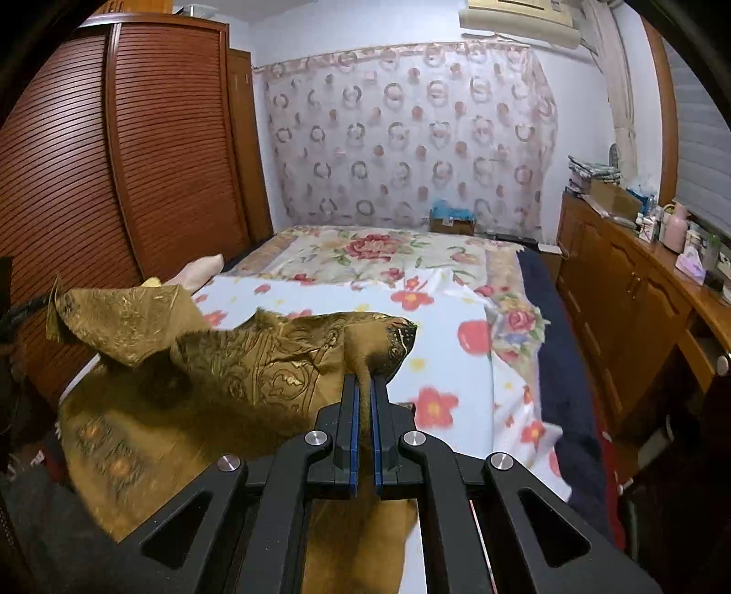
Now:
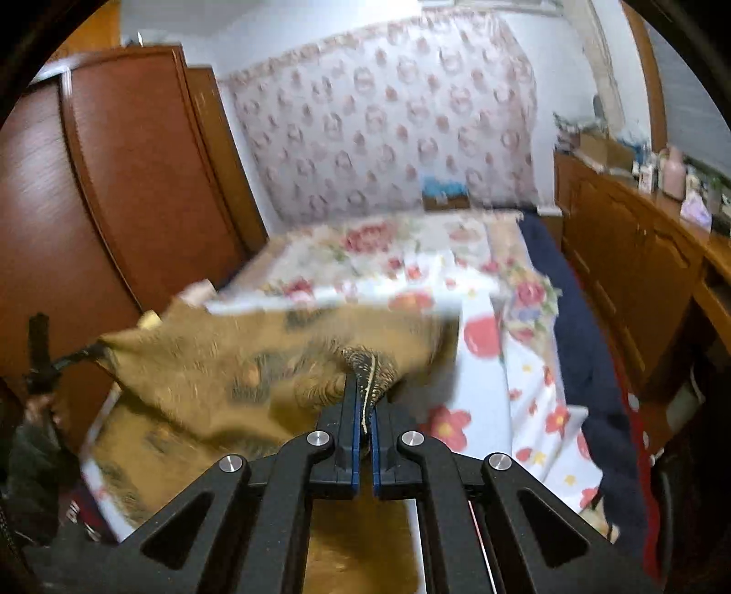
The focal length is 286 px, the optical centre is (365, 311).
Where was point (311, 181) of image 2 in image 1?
[325, 184]
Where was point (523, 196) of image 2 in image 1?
[527, 231]
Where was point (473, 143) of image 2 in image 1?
[487, 173]
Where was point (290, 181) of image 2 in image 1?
[305, 180]
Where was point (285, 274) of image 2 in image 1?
[286, 267]
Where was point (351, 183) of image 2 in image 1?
[363, 193]
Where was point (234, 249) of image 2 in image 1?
[240, 236]
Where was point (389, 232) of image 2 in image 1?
[393, 245]
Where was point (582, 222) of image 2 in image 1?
[580, 264]
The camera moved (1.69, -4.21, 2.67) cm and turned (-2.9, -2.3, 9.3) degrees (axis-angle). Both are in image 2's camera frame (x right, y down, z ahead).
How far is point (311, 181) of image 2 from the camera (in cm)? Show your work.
Same point in image 1: (325, 184)
Lens distortion: too large to triangulate
Estimated depth ≈ 201.6 cm
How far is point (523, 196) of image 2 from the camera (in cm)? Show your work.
Same point in image 1: (527, 231)
Lens distortion: too large to triangulate
Estimated depth ≈ 165.7 cm
